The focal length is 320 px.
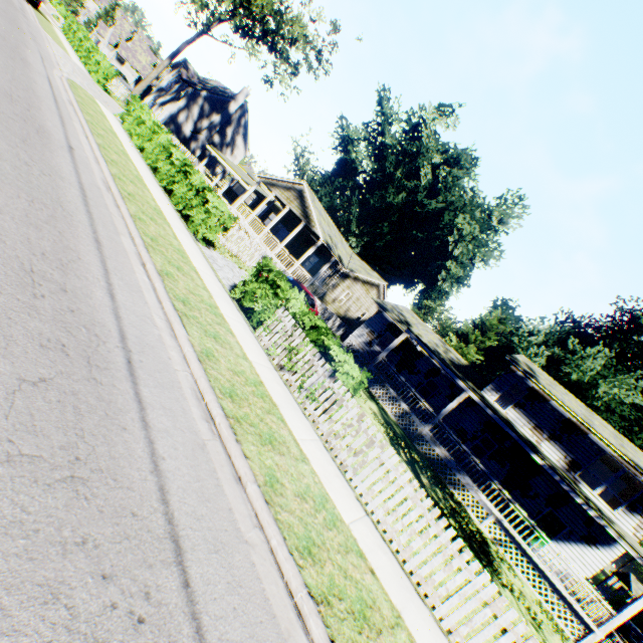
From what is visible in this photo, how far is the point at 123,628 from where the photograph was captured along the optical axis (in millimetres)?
2285

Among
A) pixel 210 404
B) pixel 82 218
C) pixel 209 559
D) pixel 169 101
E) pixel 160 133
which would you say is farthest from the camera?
pixel 169 101

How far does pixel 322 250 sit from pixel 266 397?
23.8 m

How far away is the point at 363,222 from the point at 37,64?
50.2 m

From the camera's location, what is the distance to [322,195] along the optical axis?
194ft

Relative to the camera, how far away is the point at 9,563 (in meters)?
2.07

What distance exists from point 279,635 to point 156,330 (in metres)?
4.55

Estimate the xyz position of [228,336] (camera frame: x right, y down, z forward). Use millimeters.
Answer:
(-2239, 351, 7746)

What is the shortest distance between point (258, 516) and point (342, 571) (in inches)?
60.6

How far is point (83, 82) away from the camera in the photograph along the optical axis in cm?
2019

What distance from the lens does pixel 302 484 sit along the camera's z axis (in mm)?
5414

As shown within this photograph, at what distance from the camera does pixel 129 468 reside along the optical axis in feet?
10.6

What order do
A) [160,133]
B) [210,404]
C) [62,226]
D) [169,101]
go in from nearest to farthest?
[210,404] < [62,226] < [160,133] < [169,101]

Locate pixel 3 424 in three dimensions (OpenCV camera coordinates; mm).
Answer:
(-2604, 843, 2633)

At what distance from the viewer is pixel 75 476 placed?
9.12 feet

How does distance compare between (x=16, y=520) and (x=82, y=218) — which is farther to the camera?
(x=82, y=218)

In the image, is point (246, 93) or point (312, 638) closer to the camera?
point (312, 638)

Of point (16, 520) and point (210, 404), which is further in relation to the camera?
point (210, 404)

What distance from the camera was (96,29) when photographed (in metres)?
63.4

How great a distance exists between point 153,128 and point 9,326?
761 inches

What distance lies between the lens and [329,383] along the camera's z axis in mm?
8023

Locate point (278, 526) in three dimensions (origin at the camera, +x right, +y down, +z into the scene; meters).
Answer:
(-0.55, 2.67, 4.18)

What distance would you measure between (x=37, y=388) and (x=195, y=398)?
7.06 feet
